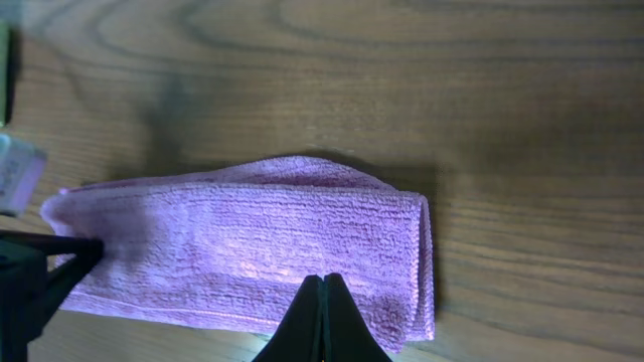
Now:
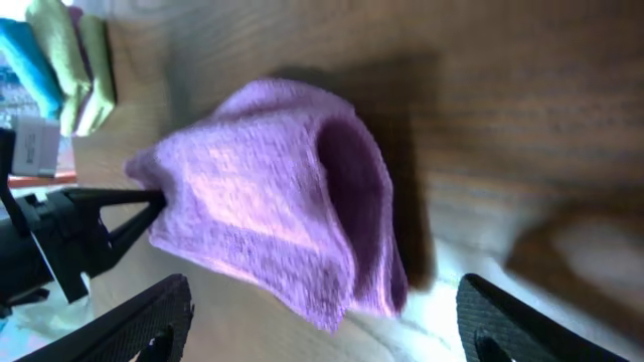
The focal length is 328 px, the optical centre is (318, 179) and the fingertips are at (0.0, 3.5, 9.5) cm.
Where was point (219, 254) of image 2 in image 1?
[226, 306]
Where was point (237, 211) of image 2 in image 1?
[273, 263]
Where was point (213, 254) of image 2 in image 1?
[214, 307]
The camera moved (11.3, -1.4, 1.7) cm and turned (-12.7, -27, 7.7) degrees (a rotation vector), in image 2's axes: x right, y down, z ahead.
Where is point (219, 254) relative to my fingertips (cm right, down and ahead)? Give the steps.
Same point in image 1: (226, 306)
Lens distortion: small
With the camera's turn undone = (226, 306) rotated by (12.7, 27, -7.7) degrees = (397, 226)
Parallax in x = 397 - 219 = 178 px
Pixels from centre = 397 - 318 = 79 px
Depth = (focal length × move right - pixels from centre × move ahead) / parallax = (328 × 11.3 - 79 × 1.7) / 178 = (3706.4 - 134.3) / 178 = 3572.1 / 178 = 20.1 cm
Right of the camera = (x - centre x) × depth / focal length = (219 - 318) × 20.1 / 328 = -6.1 cm
Down from the camera = (y - centre y) × depth / focal length = (254 - 179) × 20.1 / 328 = 4.6 cm
From the fingertips = (right, down, depth) - fingertips = (-6.1, 4.6, 20.1) - (0.0, 3.5, 9.5) = (-6.1, 1.1, 10.6) cm
Between the fingers? no
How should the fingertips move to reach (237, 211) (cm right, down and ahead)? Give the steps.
Same point in image 1: (273, 263)
Lens distortion: small
With the camera's turn undone = (273, 263) rotated by (12.7, 27, -7.7) degrees = (438, 184)
Parallax in x = 438 - 237 = 201 px
Pixels from centre = 438 - 318 = 120 px
Depth = (focal length × move right - pixels from centre × move ahead) / parallax = (328 × 11.3 - 120 × 1.7) / 201 = (3706.4 - 204) / 201 = 3502.4 / 201 = 17.4 cm
Right of the camera = (x - centre x) × depth / focal length = (237 - 318) × 17.4 / 328 = -4.3 cm
Down from the camera = (y - centre y) × depth / focal length = (211 - 179) × 17.4 / 328 = 1.7 cm
From the fingertips = (right, down, depth) - fingertips = (-4.3, 1.7, 17.4) - (0.0, 3.5, 9.5) = (-4.3, -1.8, 7.9) cm
Between the fingers? no
